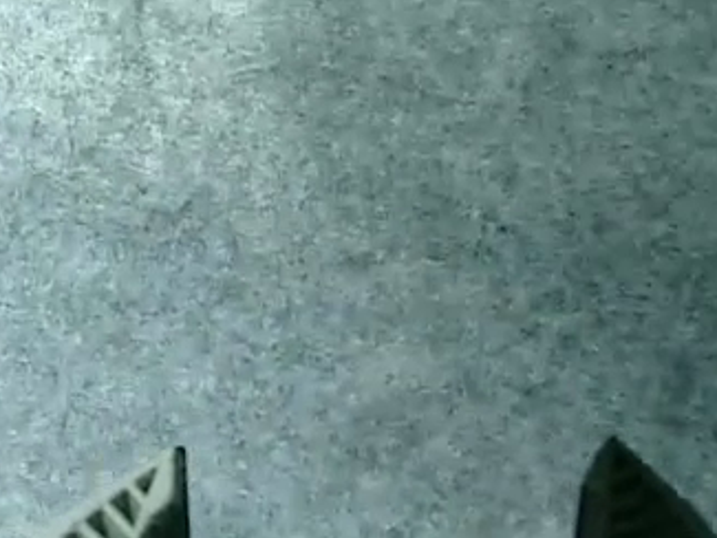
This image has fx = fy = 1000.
### distance camera point (129,23)
[1] 0.222 m [2] 1.179 m [3] 0.388 m [4] 0.676 m
1

### distance point (382,232) and point (20,78)
[1] 0.060 m [2] 0.142 m [3] 0.092 m [4] 0.039 m
3

### distance from camera to point (318,199)?
[1] 0.329 m [2] 0.216 m
2

### Tell me the distance from the viewpoint to point (20,78).
[1] 0.133 m [2] 0.229 m [3] 0.045 m [4] 0.077 m
2

### Quick sanity check: point (484,82) more than 0.4 m out from the camera?
[1] No [2] Yes
1

### Can you tell how far point (587,36) is from the camera?
[1] 0.129 m [2] 0.213 m [3] 0.079 m [4] 0.349 m
2

### What's the 3D distance point (320,153) to point (587,36)?
[1] 0.059 m [2] 0.473 m [3] 0.118 m [4] 0.236 m
1

